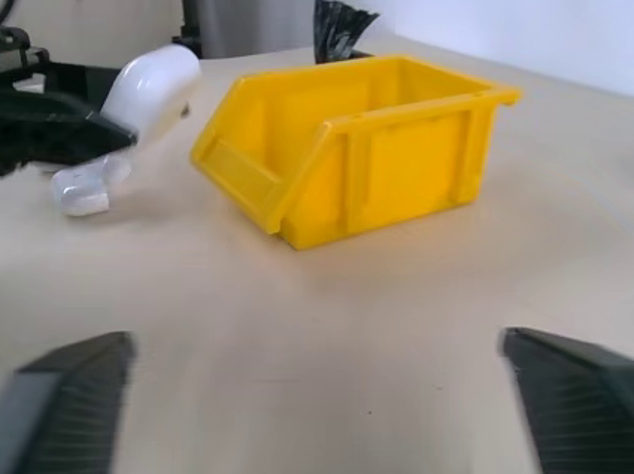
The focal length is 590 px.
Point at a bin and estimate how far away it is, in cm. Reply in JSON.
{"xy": [337, 149], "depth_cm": 33.7}
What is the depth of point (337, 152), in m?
0.34
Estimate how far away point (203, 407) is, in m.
0.26
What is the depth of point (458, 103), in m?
0.36
